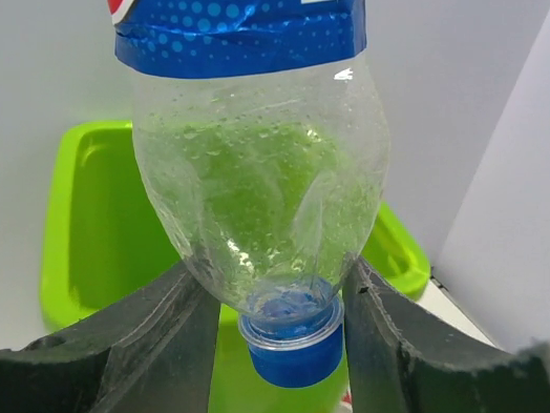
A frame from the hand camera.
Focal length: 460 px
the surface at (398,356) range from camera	6.6 centimeters
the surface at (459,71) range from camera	69.1 centimeters
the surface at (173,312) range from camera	9.4 centimeters
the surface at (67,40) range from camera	44.8 centimeters
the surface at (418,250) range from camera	39.2 centimeters
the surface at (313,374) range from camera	11.8 centimeters
